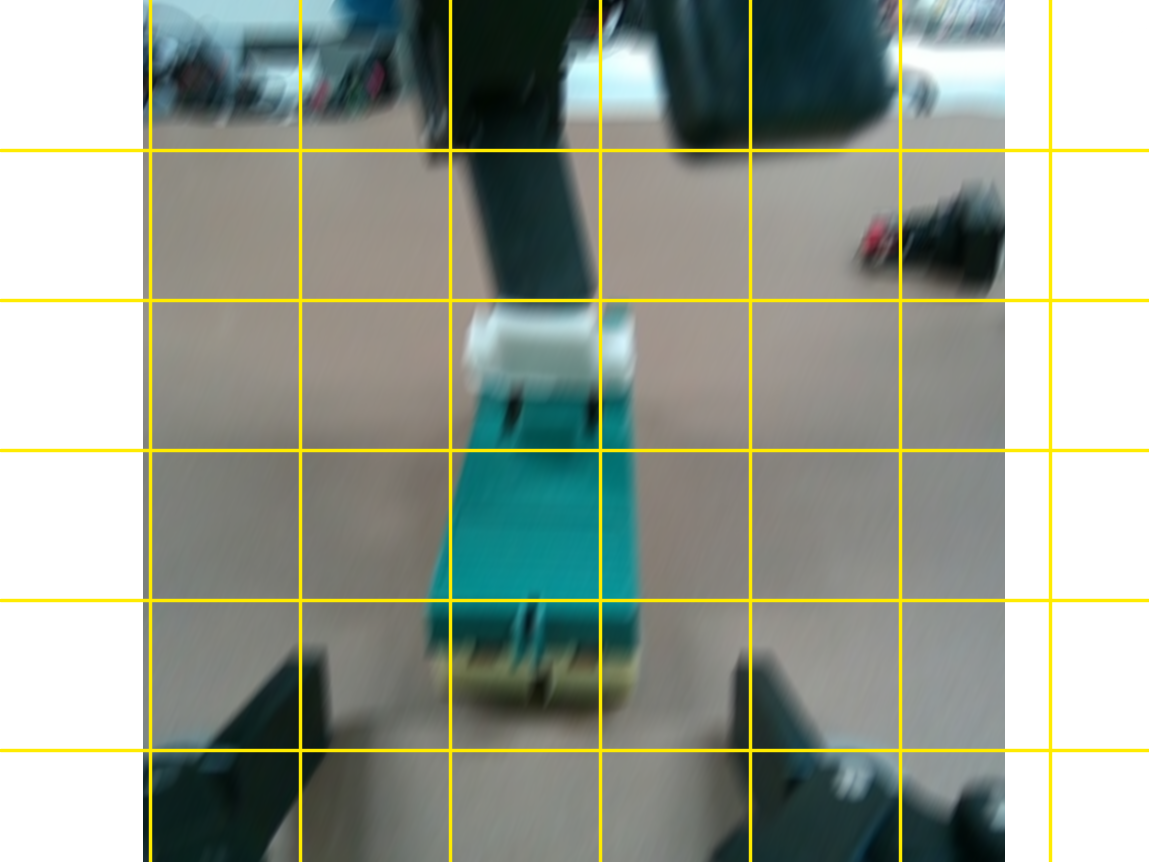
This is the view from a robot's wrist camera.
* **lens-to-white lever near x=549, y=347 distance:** 0.171 m
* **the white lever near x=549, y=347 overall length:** 0.043 m
